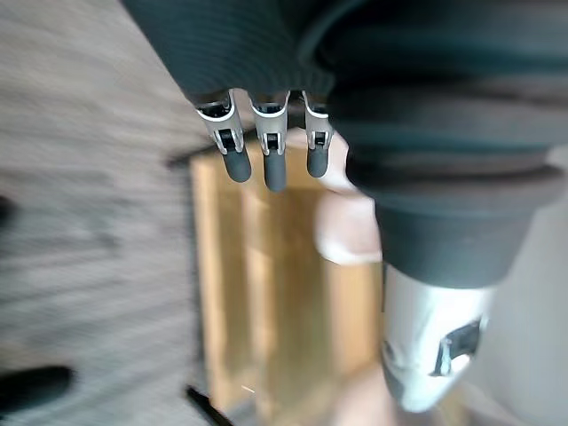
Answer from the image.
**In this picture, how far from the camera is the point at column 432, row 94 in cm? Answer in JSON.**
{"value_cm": 5.2}

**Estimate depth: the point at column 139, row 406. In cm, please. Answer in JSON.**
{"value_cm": 57.0}

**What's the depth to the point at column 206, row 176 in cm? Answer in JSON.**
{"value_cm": 55.7}

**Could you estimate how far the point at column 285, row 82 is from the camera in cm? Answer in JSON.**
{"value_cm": 7.0}

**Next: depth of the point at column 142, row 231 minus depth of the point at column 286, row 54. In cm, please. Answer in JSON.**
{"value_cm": 51.3}

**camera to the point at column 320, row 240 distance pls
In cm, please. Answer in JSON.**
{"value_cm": 30.0}

